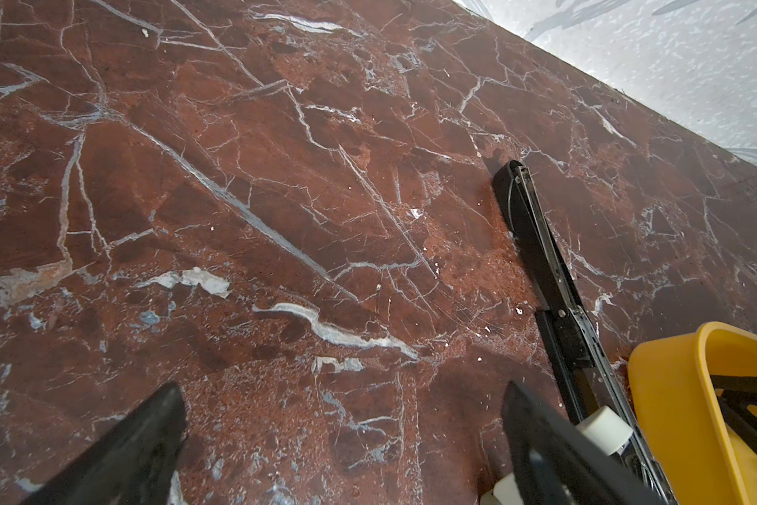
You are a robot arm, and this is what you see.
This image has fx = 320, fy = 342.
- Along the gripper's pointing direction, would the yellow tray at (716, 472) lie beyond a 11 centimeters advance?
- nope
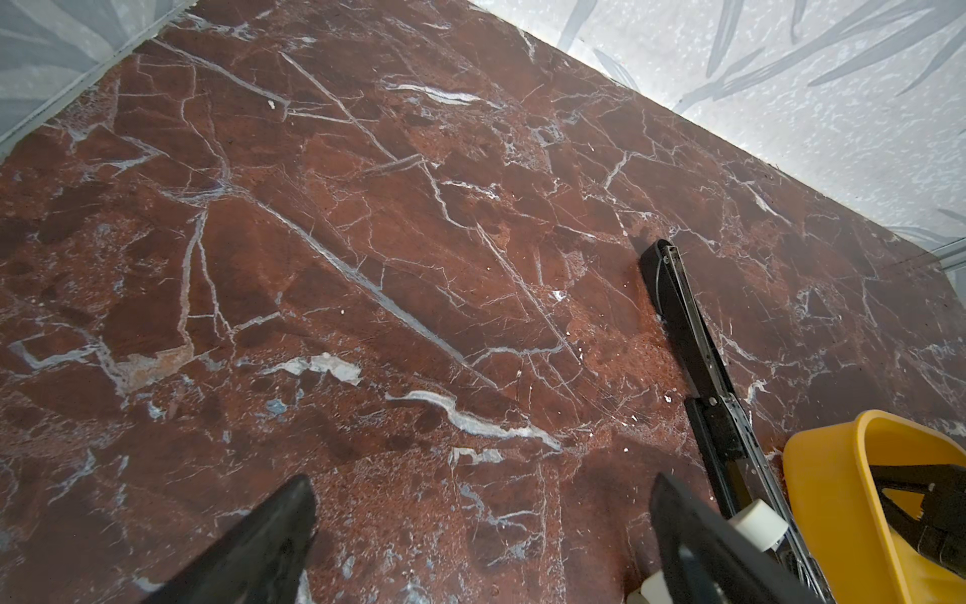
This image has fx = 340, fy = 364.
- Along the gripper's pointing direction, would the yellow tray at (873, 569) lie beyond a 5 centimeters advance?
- yep
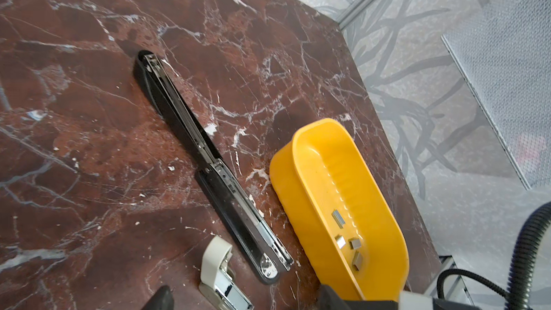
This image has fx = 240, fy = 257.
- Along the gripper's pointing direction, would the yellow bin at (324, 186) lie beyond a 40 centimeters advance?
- nope
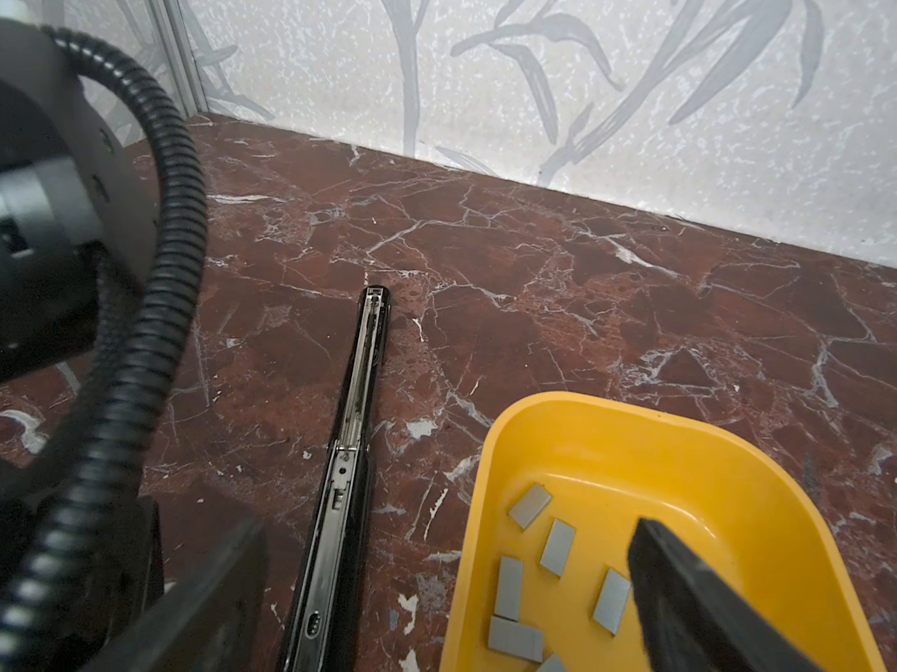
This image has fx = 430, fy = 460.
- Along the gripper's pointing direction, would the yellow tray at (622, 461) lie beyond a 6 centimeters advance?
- yep
